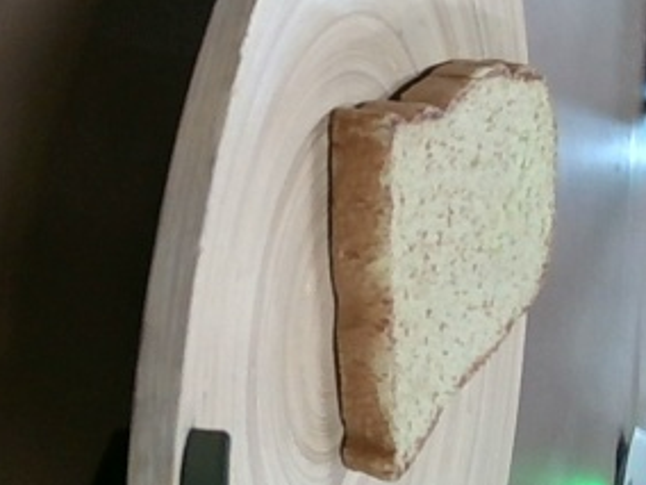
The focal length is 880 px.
**Depth to the point at [114, 292], please. Report lengths in centimeters. Digits only.**
20.3

**So which is further, the point at [494, 424] or the bread at [451, 253]?**
point at [494, 424]

**Measure how much further back the point at [610, 128] is relative to the point at [417, 399]. Report lengths in centimeters. Digits only.**
62.5

